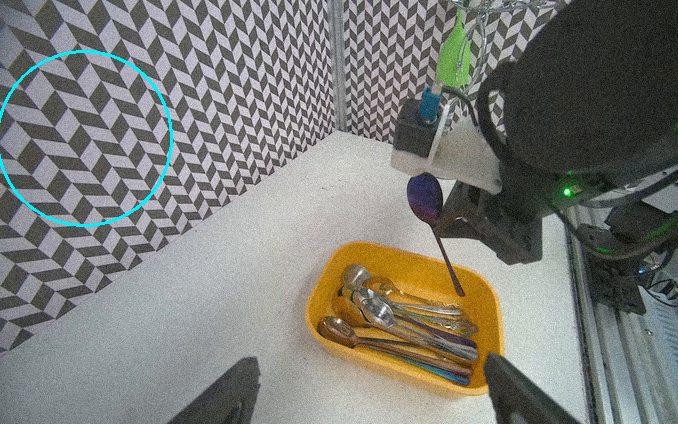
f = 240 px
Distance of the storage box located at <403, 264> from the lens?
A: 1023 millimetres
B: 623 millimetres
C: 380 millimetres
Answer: C
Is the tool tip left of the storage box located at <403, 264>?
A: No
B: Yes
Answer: B
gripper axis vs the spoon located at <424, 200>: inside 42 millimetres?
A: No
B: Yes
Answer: A
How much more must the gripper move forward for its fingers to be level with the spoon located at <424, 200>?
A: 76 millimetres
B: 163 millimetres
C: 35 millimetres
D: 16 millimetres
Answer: B
